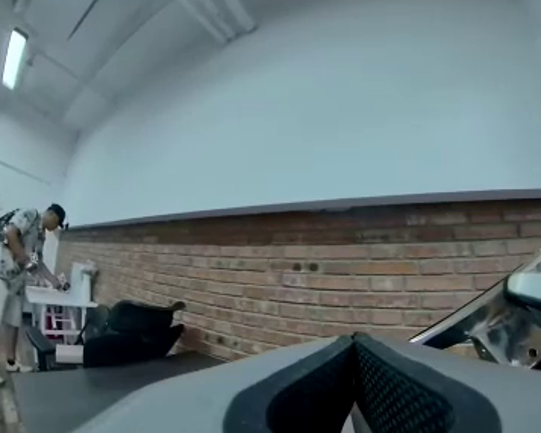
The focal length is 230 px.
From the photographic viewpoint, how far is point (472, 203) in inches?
23.05

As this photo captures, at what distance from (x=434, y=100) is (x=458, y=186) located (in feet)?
1.18

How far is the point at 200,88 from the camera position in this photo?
4.798 feet

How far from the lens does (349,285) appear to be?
75.8 cm

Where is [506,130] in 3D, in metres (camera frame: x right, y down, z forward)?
(0.749, -0.302, 0.465)

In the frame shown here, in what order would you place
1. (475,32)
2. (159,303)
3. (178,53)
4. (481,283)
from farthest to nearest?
(178,53) → (159,303) → (475,32) → (481,283)

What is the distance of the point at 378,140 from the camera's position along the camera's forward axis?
707 mm

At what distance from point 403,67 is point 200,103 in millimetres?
1163

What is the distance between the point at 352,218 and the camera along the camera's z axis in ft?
2.68

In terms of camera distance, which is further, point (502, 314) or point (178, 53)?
point (178, 53)

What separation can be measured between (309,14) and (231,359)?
1.96 metres

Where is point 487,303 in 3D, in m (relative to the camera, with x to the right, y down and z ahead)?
(0.182, 0.079, 0.133)

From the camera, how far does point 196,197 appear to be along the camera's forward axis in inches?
43.95

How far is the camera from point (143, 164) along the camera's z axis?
1550mm

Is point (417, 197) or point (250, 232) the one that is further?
point (250, 232)

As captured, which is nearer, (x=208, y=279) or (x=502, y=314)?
(x=502, y=314)

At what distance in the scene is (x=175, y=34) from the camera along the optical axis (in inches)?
70.71

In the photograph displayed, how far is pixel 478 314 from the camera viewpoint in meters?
0.14

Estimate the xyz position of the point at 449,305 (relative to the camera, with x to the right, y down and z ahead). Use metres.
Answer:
(0.554, 0.295, 0.553)

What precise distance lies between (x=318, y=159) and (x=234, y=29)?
1377 mm

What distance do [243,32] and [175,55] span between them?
0.97m

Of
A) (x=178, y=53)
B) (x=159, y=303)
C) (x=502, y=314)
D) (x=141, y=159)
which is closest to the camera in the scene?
(x=502, y=314)

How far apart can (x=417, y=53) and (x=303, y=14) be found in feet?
2.92
